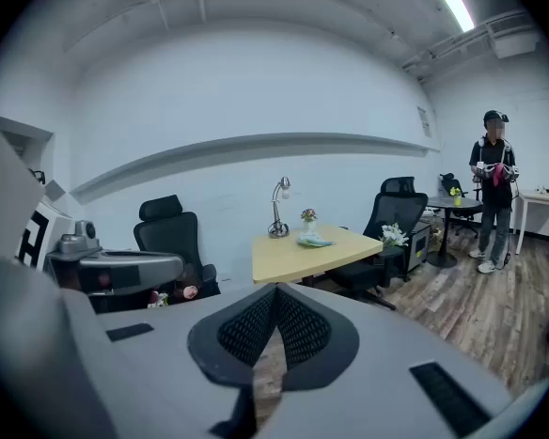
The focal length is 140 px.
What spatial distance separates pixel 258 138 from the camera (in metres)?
1.063

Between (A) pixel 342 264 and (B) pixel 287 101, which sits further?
(B) pixel 287 101

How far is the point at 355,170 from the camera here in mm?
1385

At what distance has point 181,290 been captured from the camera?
841 millimetres

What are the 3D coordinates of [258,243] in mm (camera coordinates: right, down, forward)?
(-107, 153, 911)

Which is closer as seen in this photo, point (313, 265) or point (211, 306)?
point (211, 306)

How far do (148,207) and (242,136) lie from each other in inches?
36.68

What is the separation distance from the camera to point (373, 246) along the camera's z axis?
1.854 ft

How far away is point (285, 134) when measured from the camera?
1071 millimetres

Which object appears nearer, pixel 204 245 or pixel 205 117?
pixel 205 117

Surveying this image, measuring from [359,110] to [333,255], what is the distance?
5.190ft

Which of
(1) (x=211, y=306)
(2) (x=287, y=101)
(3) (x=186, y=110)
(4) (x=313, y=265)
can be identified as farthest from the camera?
(2) (x=287, y=101)

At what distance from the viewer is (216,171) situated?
3.607 feet

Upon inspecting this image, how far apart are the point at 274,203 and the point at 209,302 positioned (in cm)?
91.7

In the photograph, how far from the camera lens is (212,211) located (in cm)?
113.9

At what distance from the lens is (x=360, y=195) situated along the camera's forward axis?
143.5 centimetres

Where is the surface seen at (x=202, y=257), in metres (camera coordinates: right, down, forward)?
(-0.640, 0.340, 1.173)

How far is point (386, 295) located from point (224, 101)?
216.6cm

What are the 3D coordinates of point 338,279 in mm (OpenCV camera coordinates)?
(418, 397, 844)

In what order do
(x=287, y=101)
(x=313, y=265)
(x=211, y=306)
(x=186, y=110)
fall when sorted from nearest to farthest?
(x=211, y=306), (x=313, y=265), (x=186, y=110), (x=287, y=101)

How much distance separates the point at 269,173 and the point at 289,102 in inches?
25.57

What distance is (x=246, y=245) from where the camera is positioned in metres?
1.240

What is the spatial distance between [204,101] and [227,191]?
77.7 cm
